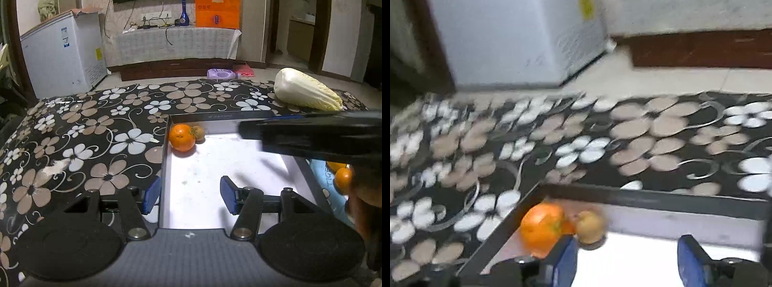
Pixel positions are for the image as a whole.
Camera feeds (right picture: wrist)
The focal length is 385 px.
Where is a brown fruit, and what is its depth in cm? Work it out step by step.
Position in the image: (591, 224)
Opposite edges: (589, 210), (593, 244)
Size in pixels = √((593 − 589)² + (244 − 210)²) = 34 px
Real size ≈ 2.5 cm
Depth = focal length × real size / size in pixels = 385 × 2.5 / 34 = 28.3 cm
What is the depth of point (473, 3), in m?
1.805
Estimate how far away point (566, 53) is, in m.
1.912
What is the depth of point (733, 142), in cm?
37.2
